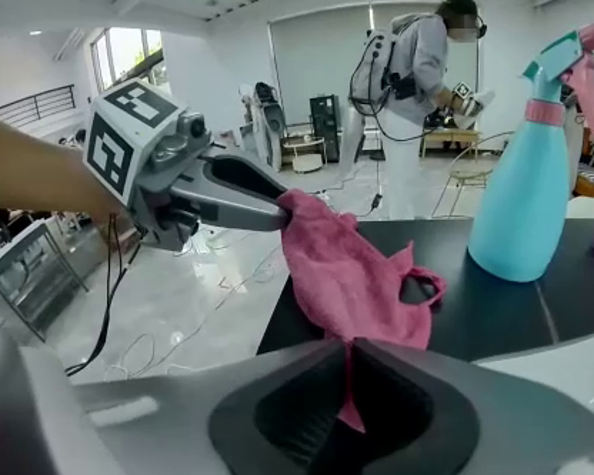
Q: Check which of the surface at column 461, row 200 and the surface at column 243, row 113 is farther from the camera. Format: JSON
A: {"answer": "surface at column 243, row 113"}
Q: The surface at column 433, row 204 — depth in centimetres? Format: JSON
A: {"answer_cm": 179}
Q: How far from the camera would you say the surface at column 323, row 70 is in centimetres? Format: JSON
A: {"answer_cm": 313}
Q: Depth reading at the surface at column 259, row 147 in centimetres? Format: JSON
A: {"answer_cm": 345}
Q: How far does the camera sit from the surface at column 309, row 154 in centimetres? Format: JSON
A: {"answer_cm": 328}
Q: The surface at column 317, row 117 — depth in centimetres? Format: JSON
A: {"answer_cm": 319}
